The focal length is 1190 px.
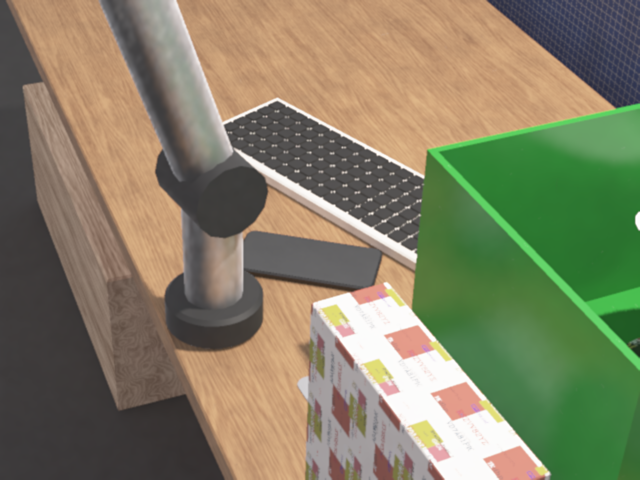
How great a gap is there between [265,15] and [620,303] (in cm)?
74.7

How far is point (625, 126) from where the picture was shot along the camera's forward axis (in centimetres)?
107.1

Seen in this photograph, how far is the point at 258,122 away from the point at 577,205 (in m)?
0.46

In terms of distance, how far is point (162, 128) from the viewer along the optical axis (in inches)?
38.82

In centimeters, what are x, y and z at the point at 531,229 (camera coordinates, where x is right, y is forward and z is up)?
(19.4, 109.5, 1.0)

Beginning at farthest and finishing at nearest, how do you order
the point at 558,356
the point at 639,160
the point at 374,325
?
the point at 639,160, the point at 558,356, the point at 374,325

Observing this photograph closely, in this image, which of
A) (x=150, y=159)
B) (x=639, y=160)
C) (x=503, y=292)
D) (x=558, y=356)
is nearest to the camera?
(x=558, y=356)

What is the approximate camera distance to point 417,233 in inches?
49.28

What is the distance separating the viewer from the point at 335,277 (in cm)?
120.0

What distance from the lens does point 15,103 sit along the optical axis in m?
3.17

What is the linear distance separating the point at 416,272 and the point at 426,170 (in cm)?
10.8

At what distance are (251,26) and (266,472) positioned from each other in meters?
0.84

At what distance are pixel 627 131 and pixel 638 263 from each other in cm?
17.0

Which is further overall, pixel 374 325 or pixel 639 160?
pixel 639 160

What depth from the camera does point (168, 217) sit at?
129.1 cm

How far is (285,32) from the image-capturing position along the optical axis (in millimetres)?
1664

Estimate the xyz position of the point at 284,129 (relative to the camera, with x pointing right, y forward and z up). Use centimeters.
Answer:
(-4.2, 141.6, 13.1)

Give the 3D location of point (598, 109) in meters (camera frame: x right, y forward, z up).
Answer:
(0.353, 1.514, 0.165)

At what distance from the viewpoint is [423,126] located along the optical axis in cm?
146.5

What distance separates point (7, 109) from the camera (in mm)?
3142

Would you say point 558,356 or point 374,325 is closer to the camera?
point 374,325

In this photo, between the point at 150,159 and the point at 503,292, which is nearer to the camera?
the point at 503,292

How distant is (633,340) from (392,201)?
30.7 cm
